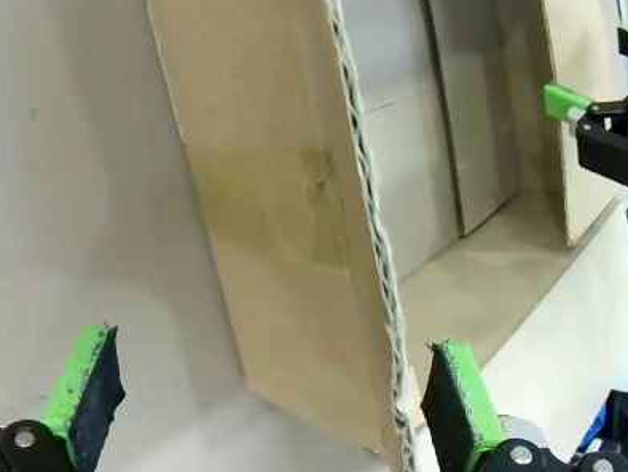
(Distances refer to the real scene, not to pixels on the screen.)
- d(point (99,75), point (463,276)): 0.272 m.
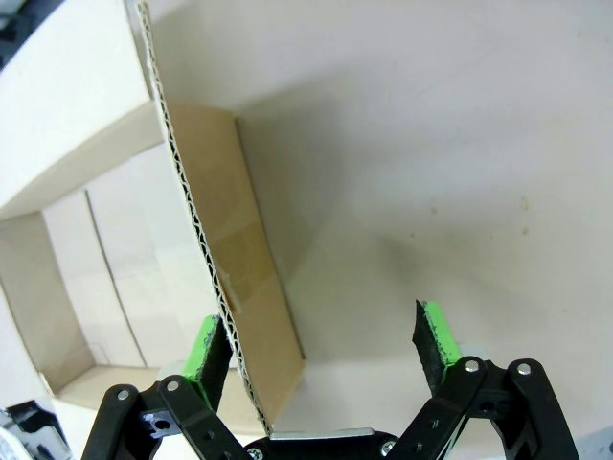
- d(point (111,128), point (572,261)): 0.390 m.
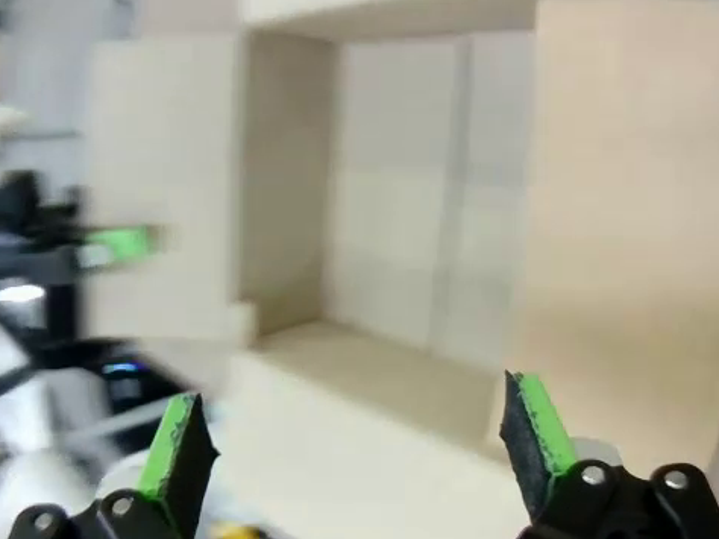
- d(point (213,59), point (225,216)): 0.116 m.
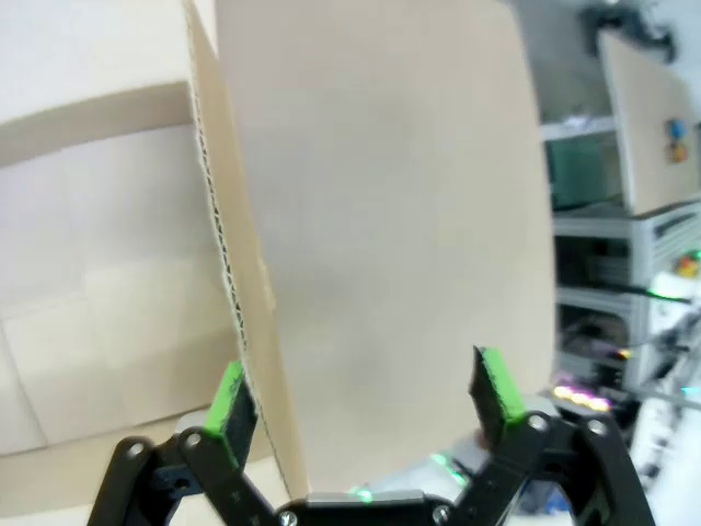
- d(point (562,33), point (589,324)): 1.556 m.
